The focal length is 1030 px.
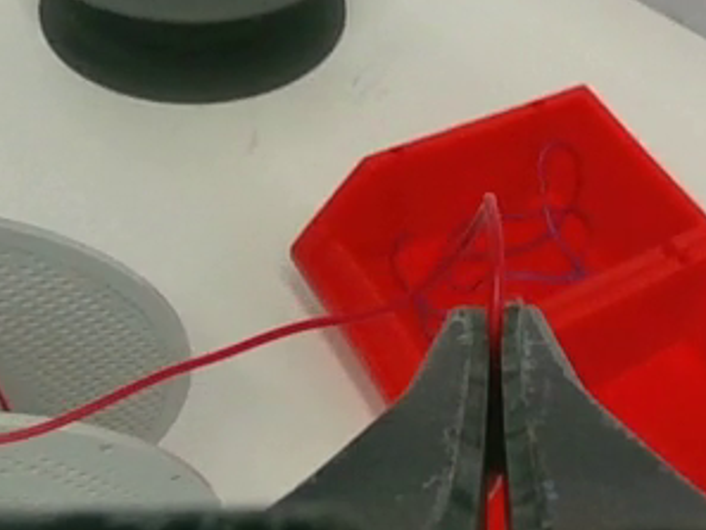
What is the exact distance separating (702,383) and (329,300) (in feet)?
0.652

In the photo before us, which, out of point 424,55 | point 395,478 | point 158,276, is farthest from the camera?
point 424,55

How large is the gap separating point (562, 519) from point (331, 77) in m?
0.612

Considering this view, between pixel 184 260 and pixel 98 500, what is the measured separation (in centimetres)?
28.8

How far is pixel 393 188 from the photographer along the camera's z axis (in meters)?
0.523

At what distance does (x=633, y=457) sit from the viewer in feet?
0.292

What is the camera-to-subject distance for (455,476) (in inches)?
3.41

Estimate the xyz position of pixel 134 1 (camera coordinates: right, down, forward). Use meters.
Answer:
(-0.123, -0.152, 0.603)

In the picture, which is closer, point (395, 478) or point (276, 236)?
point (395, 478)

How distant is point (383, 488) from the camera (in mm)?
84

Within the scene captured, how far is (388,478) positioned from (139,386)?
271 millimetres

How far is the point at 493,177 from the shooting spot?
0.558 meters

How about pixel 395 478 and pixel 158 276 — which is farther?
pixel 158 276

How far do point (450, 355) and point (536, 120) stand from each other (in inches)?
17.23

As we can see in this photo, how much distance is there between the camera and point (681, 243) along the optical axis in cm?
48.2

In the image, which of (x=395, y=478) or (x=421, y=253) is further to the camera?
(x=421, y=253)

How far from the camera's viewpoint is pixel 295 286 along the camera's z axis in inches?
22.01

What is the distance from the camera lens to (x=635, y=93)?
0.678 metres

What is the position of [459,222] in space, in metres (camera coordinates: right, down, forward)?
(0.061, -0.024, 0.574)

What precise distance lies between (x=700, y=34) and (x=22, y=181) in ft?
1.557

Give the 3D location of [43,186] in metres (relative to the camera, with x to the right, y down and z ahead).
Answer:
(-0.168, -0.044, 0.596)

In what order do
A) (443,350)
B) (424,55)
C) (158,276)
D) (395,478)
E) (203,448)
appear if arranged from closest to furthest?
(395,478) → (443,350) → (203,448) → (158,276) → (424,55)

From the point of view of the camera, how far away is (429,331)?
20.85 inches
